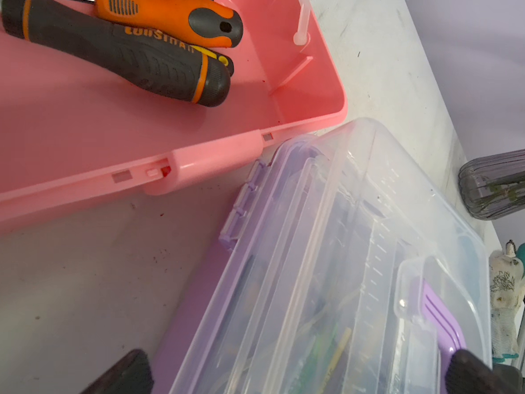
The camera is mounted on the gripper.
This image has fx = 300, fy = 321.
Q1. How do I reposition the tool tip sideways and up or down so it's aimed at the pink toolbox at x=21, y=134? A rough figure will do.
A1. Left 6 in; up 2 in

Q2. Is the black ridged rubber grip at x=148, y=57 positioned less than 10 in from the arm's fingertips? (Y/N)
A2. Y

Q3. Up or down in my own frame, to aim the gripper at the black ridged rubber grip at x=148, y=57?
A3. Up

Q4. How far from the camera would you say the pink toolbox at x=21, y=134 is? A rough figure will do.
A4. Roughly 6 in

